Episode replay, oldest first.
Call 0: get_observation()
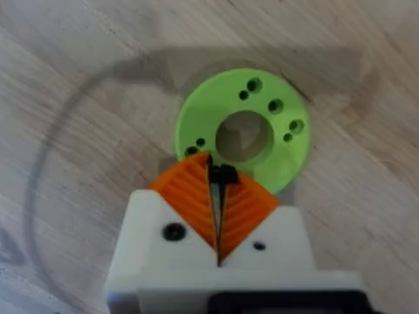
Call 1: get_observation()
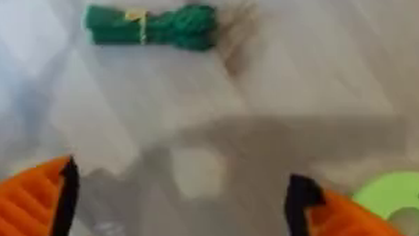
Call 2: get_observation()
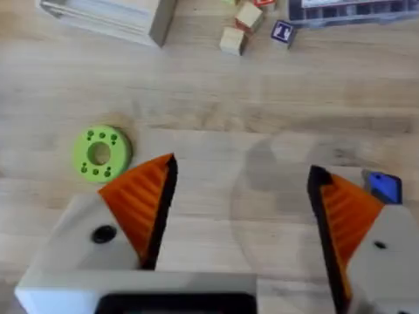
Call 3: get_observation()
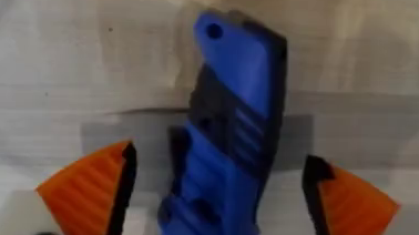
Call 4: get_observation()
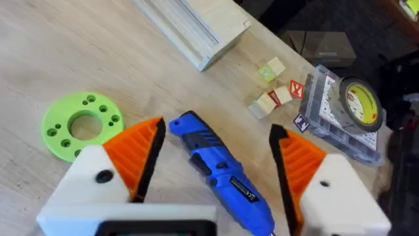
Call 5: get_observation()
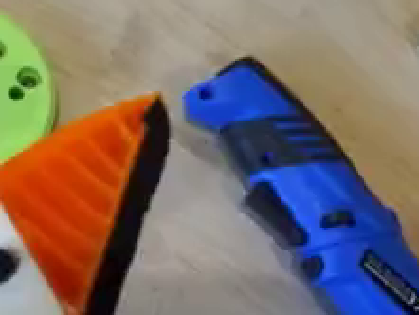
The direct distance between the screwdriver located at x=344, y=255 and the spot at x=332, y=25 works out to 0.137 m.
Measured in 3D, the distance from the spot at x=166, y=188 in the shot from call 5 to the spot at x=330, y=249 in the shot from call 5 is 0.084 m.
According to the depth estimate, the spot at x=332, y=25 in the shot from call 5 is 0.380 m from the camera.
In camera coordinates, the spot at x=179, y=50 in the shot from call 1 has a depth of 0.404 m.
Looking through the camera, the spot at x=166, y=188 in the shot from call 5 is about 0.339 m away.
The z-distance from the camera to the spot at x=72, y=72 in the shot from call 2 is 0.543 m.
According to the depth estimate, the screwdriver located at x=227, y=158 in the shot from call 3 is 0.187 m from the camera.
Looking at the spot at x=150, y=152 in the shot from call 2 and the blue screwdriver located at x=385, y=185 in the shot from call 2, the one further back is the spot at x=150, y=152 in the shot from call 2.
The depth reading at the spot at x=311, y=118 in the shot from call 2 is 0.476 m.
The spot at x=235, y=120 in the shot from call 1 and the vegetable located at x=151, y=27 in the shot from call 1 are 0.096 m apart.
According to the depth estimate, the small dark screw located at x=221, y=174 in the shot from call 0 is 0.188 m from the camera.
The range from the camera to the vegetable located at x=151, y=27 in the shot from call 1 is 0.383 m.
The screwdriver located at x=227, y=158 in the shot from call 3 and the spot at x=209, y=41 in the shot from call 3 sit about 0.054 m from each other.
